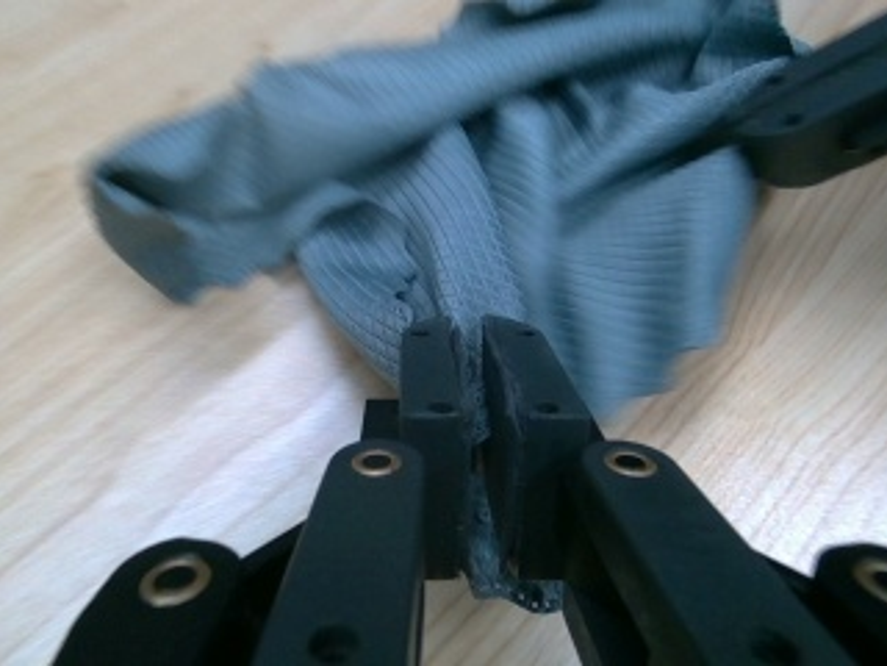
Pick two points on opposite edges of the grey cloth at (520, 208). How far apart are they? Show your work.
Physical span ~ 14.4 cm
Edges: (95, 208), (752, 208)
Span in the image = 752 - 95 = 657 px
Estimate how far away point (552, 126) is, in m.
0.168
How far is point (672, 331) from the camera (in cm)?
11.3
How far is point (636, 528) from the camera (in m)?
0.059
